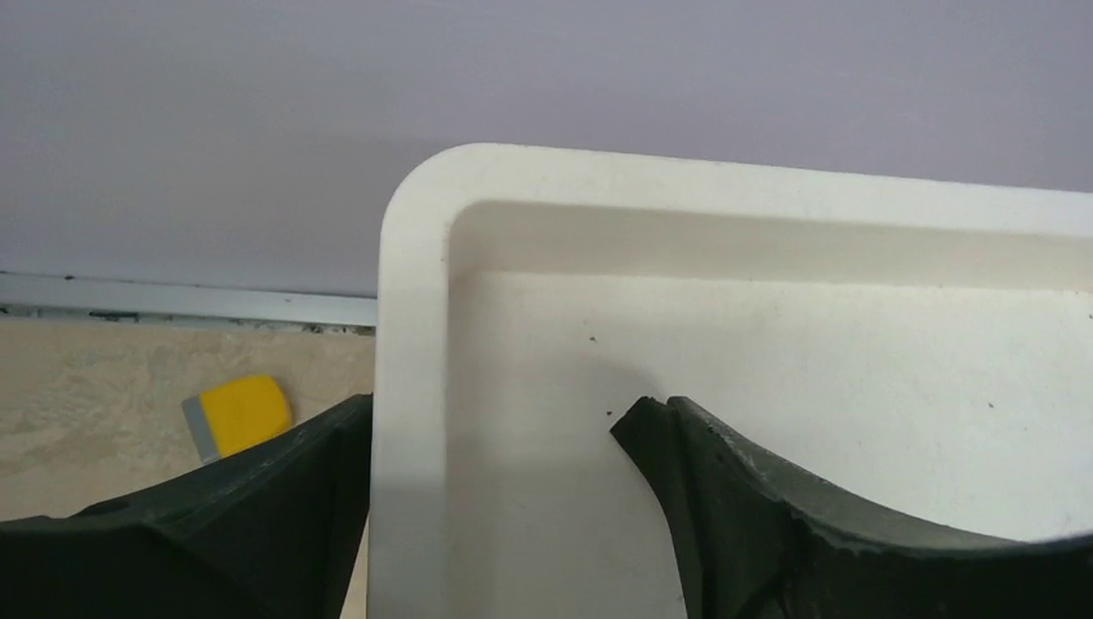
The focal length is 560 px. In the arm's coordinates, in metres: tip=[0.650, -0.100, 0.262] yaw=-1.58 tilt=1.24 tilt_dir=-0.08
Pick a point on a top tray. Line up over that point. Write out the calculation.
Top tray: pixel (413, 321)
Going straight down, the gripper lands at: (525, 408)
Gap right in the image ≈ -0.030 m
Gap up in the image ≈ 0.010 m
Image right, in the arm's axes = (cos(yaw), sin(yaw)) = (cos(-1.58), sin(-1.58)) = (-0.009, -1.000)
Image up, in the arm's axes = (-sin(yaw), cos(yaw)) = (1.000, -0.009)
Move = gap right * image right + gap up * image up = -0.030 * (-0.009, -1.000) + 0.010 * (1.000, -0.009) = (0.010, 0.030) m
New position = tip + move = (0.650, -0.100) + (0.010, 0.030) = (0.660, -0.070) m
Length of the move = sqrt(0.010^2 + 0.030^2) = 0.032 m
Lined up before moving (within 0.02 m)? 0.032 >= 0.02, so no
